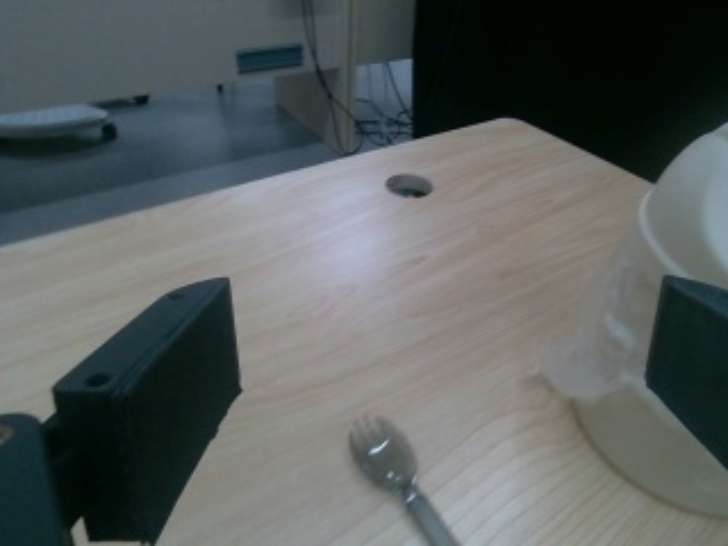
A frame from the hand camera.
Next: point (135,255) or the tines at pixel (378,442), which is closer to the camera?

the tines at pixel (378,442)

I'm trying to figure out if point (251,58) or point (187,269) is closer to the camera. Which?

point (187,269)

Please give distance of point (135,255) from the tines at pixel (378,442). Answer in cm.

24.9cm

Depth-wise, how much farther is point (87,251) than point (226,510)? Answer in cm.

14.9cm

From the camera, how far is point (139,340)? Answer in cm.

7.4cm

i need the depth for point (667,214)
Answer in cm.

20.9cm

